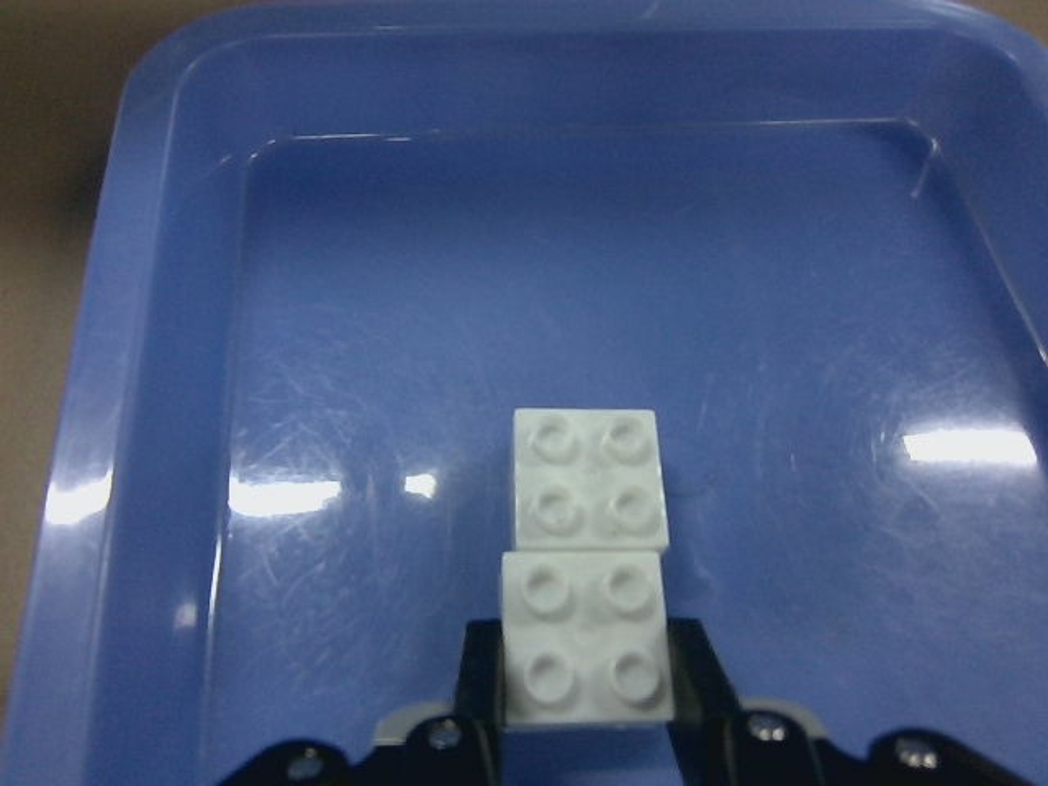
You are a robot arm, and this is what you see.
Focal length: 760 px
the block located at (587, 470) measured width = 0.031 metres
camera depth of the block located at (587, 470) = 0.163 metres
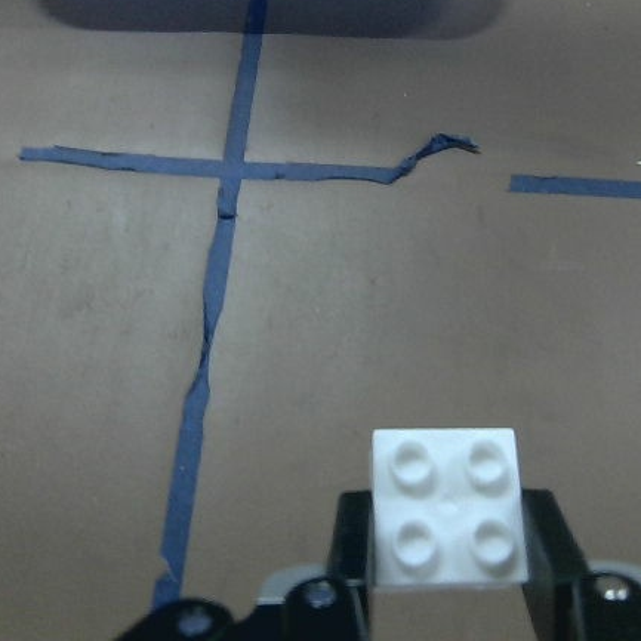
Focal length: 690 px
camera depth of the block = 0.148 metres
